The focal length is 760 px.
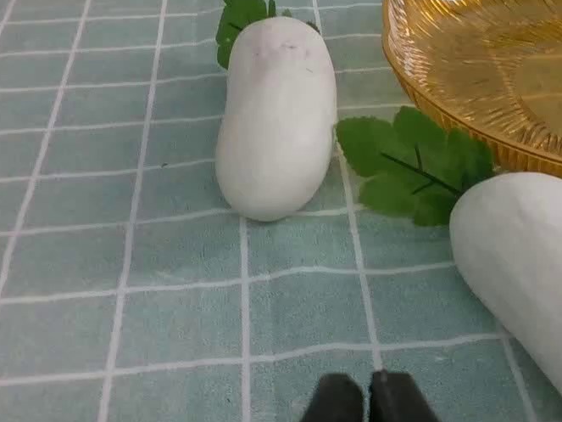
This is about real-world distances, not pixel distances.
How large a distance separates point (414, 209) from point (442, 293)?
4.6 cm

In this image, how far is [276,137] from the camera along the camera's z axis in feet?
0.995

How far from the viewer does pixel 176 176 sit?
1.170 feet

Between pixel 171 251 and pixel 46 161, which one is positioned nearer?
pixel 171 251

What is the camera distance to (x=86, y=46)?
0.454 metres

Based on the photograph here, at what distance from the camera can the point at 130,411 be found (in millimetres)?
260

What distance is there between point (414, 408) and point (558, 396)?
174mm

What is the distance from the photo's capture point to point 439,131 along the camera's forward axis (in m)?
0.323

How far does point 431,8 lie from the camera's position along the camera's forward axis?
0.418 meters

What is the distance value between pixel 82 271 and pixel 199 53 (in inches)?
6.93

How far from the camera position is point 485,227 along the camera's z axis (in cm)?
25.8

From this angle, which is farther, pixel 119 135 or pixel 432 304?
pixel 119 135

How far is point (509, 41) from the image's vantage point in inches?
16.96

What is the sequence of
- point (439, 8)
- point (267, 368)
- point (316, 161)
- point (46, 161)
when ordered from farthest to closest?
point (439, 8) > point (46, 161) > point (316, 161) > point (267, 368)

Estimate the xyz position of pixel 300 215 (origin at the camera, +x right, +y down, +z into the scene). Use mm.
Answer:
(8, 2, 331)

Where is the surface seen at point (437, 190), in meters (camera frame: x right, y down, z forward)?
(0.065, -0.009, 0.315)

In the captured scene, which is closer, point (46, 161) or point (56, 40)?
point (46, 161)

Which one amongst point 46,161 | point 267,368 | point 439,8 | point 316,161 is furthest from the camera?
point 439,8

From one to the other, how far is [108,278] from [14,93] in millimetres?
156

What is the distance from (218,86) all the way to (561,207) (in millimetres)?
219

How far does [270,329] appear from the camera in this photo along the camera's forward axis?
283 millimetres

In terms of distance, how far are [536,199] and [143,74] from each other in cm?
24.8

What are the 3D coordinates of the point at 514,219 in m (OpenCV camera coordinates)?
(0.078, 0.003, 0.251)
